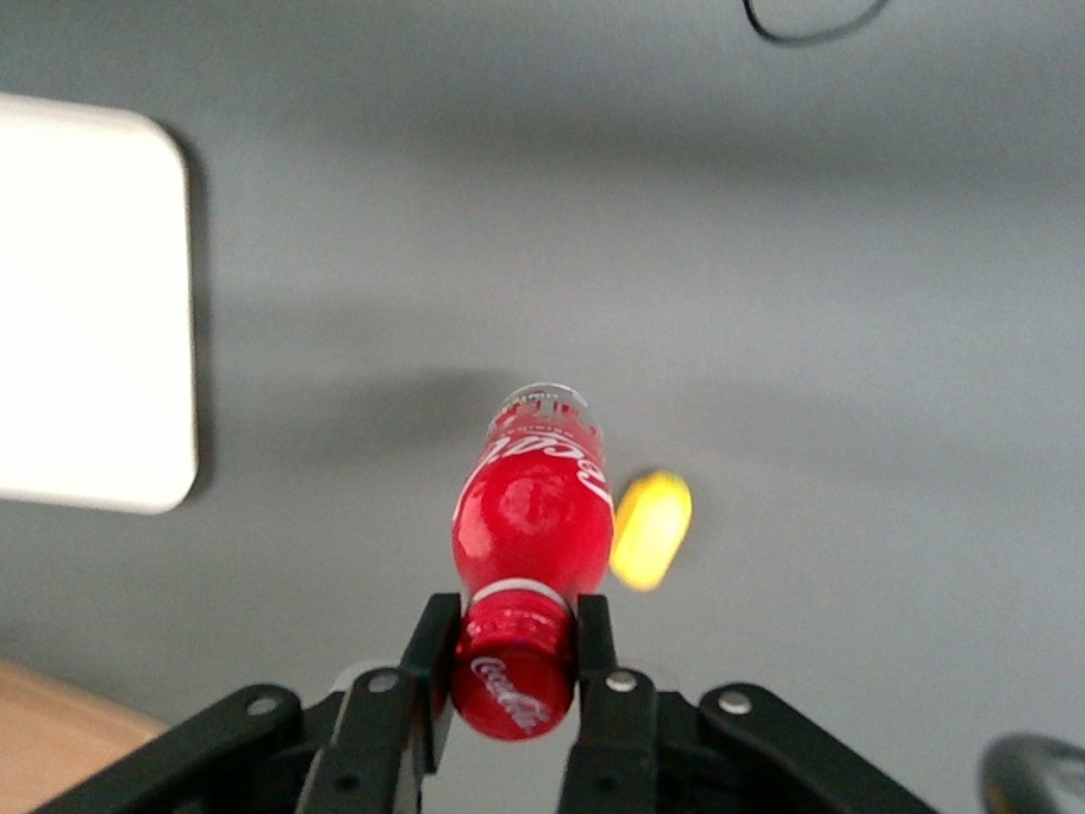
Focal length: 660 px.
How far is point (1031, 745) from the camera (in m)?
0.56
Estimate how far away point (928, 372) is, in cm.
46.2
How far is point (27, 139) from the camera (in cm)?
40.4
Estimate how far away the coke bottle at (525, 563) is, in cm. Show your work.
Actual span ≈ 4.4 cm
Edges: (455, 563), (607, 563)
Span in pixels = 607 - 455 = 152 px
Distance from the camera = focal length × actual span / span in pixels = 660 × 4.4 / 152 = 19.1 cm
